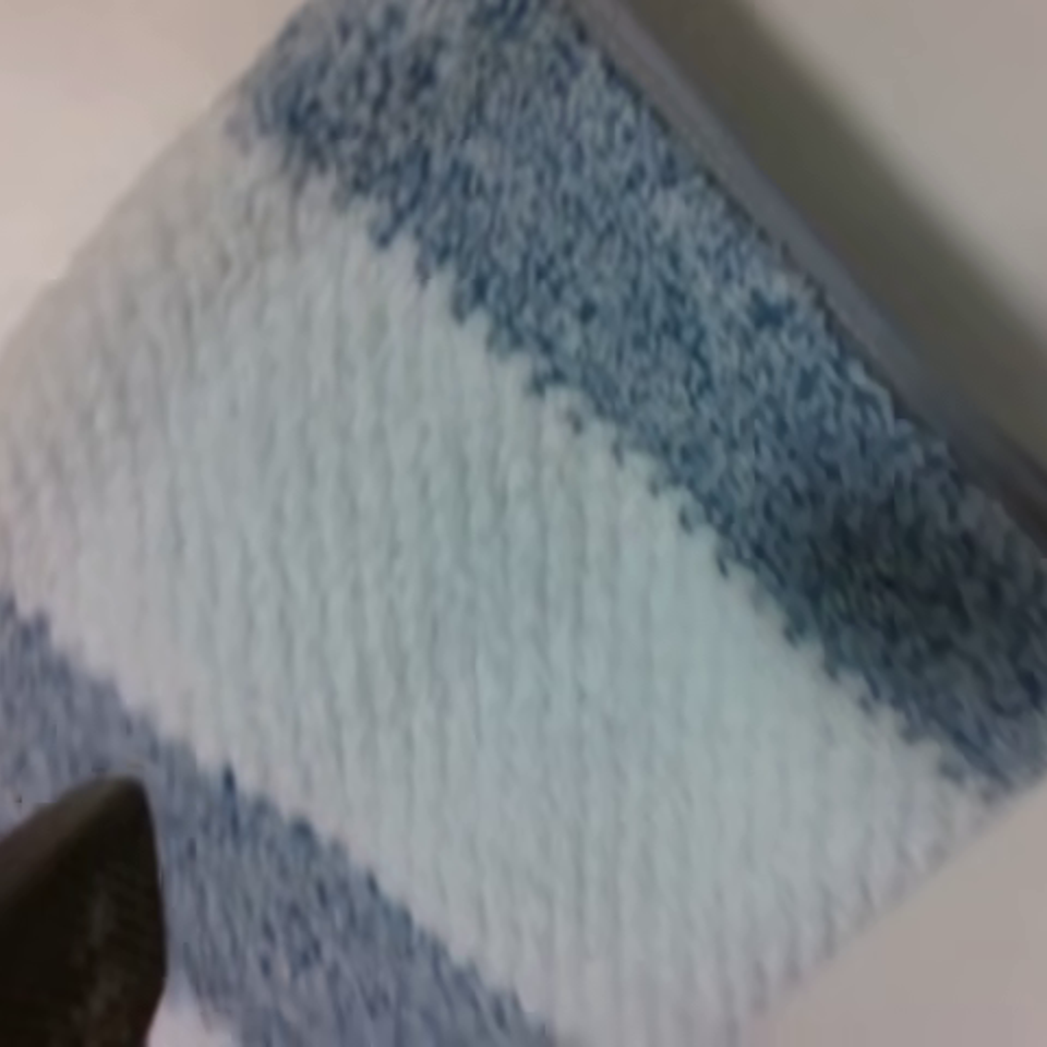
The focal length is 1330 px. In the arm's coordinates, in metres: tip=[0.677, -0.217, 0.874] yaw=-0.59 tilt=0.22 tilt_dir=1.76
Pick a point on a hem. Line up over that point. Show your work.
Hem: at (860, 313)
Where the gripper would land: (708, 563)
Error right in the image: about 0.022 m
Error up in the image: about 0.041 m
Image right, in the arm's axes = (cos(yaw), sin(yaw)) = (cos(-0.59), sin(-0.59)) = (0.831, -0.556)
Image up, in the arm's axes = (-sin(yaw), cos(yaw)) = (0.556, 0.831)
Move = error right * image right + error up * image up = 0.022 * (0.831, -0.556) + 0.041 * (0.556, 0.831) = (0.041, 0.022) m
Goal = tip + move = (0.677, -0.217) + (0.041, 0.022) = (0.718, -0.195) m
Distance to move = sqrt(0.041^2 + 0.022^2) = 0.047 m
Lined up before moving (within 0.02 m)? 0.047 >= 0.02, so no
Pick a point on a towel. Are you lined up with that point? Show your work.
Towel: at (509, 614)
Where the gripper would land: (708, 563)
Error right in the image: about -0.033 m
Error up in the image: about -0.011 m
Image right, in the arm's axes = (cos(yaw), sin(yaw)) = (cos(-0.59), sin(-0.59)) = (0.831, -0.556)
Image up, in the arm's axes = (-sin(yaw), cos(yaw)) = (0.556, 0.831)
Move = error right * image right + error up * image up = -0.033 * (0.831, -0.556) + (-0.011) * (0.556, 0.831) = (-0.034, 0.009) m
Goal = tip + move = (0.677, -0.217) + (-0.034, 0.009) = (0.643, -0.208) m
Distance to move = sqrt((-0.034)^2 + 0.009^2) = 0.035 m
Lined up (within 0.02 m)? 0.035 >= 0.02, so no
